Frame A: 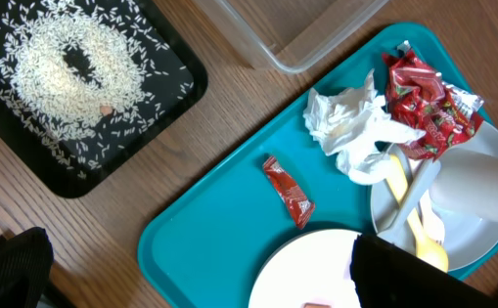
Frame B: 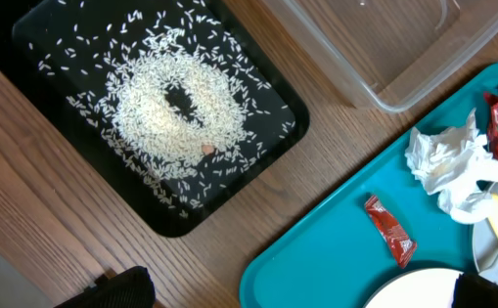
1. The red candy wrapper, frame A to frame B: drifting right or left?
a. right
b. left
a. right
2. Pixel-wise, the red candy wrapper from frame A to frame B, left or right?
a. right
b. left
a. right
